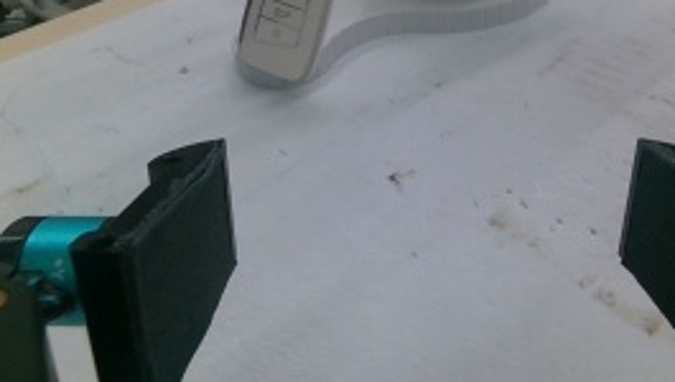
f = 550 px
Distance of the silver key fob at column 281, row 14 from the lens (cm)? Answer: 28.4
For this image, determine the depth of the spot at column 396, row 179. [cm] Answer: 25.2
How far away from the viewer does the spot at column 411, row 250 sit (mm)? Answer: 224
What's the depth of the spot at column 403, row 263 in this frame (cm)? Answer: 22.0
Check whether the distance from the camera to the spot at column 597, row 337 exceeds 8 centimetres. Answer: yes
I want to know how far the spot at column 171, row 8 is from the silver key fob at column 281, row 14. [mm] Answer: 136
